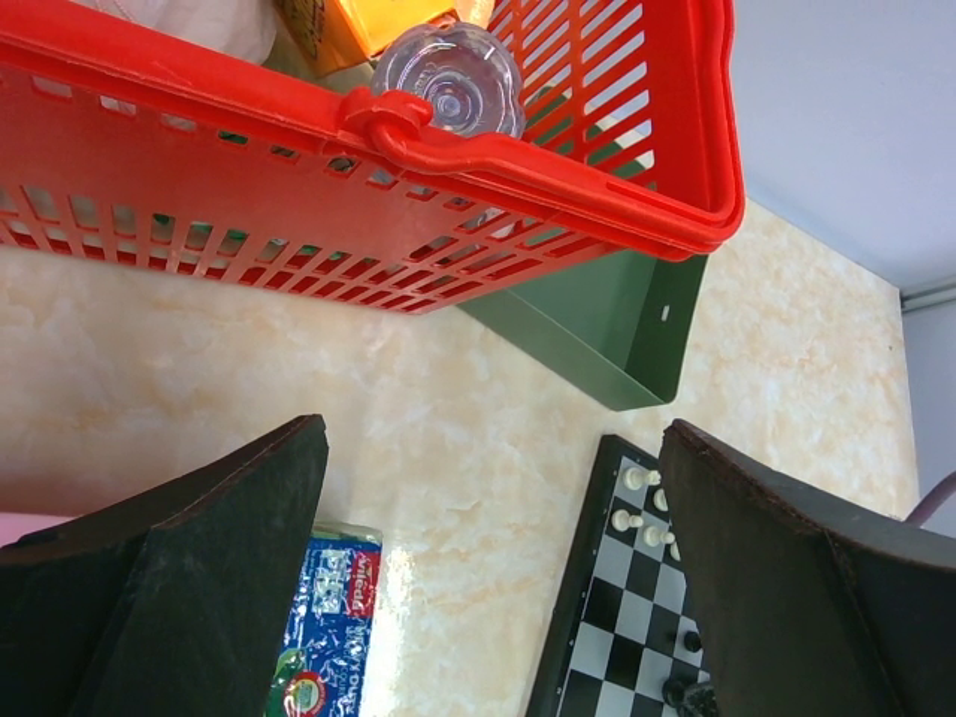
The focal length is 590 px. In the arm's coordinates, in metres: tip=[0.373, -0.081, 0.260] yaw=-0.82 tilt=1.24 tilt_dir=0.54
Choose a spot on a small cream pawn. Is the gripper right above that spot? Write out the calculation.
Small cream pawn: at (622, 522)
Going straight down, the gripper lands at: (281, 495)
Gap right in the picture ≈ 0.252 m
Gap up in the picture ≈ -0.011 m
Picture right, in the arm's axes = (cos(yaw), sin(yaw)) = (cos(-0.82), sin(-0.82)) = (0.682, -0.731)
Picture up, in the arm's axes = (-sin(yaw), cos(yaw)) = (0.731, 0.682)
Move = gap right * picture right + gap up * picture up = 0.252 * (0.682, -0.731) + (-0.011) * (0.731, 0.682) = (0.164, -0.192) m
Target = tip + move = (0.373, -0.081) + (0.164, -0.192) = (0.537, -0.273) m
Distance to move = sqrt(0.164^2 + (-0.192)^2) = 0.253 m
Lined up (within 0.02 m)? 0.253 >= 0.02, so no
